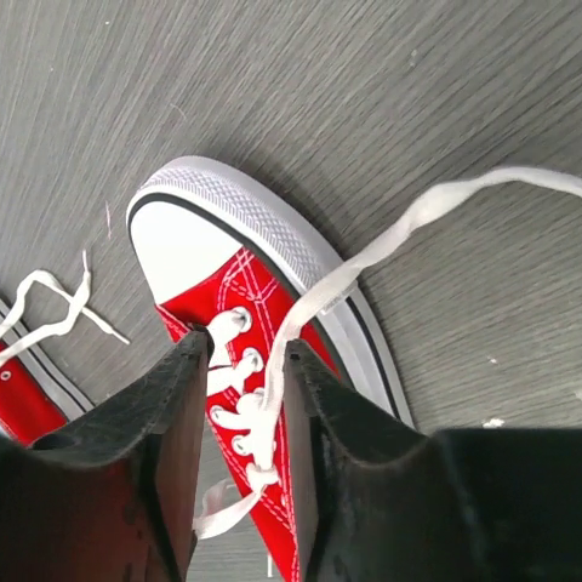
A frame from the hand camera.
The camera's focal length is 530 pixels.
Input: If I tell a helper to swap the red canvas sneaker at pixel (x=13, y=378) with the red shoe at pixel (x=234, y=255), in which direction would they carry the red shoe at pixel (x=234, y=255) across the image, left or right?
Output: Left.
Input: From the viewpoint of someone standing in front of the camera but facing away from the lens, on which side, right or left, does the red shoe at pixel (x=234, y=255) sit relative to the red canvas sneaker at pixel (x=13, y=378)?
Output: Right.
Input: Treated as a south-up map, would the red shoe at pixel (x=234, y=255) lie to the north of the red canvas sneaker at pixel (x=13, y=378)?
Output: No.
